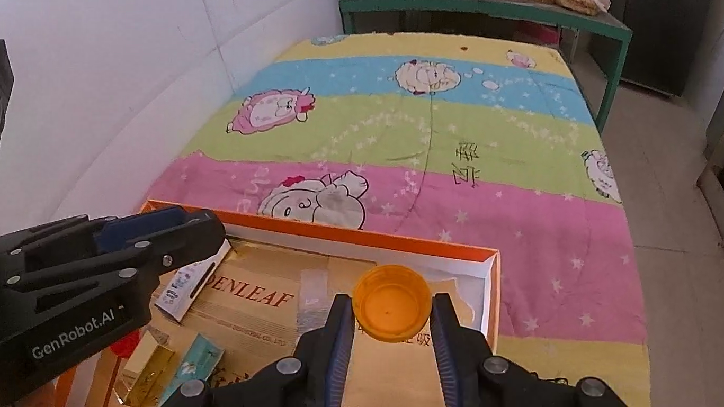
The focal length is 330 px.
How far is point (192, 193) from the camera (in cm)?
28.6
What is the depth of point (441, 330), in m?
0.098
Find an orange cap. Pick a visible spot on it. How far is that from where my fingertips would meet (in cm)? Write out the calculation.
Where the fingertips would meet: pixel (396, 309), depth ~ 12.9 cm
Orange cap: pixel (392, 299), depth ~ 12.1 cm
Ahead = object depth - fingertip depth = 12.1 - 12.9 = -0.8 cm
Right of the fingertips ~ -0.2 cm
Down from the fingertips ~ -0.6 cm
Distance = sqrt(ahead**2 + right**2 + down**2) = sqrt((-0.8)**2 + (-0.2)**2 + (-0.6)**2) = 1.0 cm
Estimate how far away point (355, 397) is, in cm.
16.2
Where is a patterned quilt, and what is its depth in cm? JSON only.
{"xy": [466, 139], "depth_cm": 30.7}
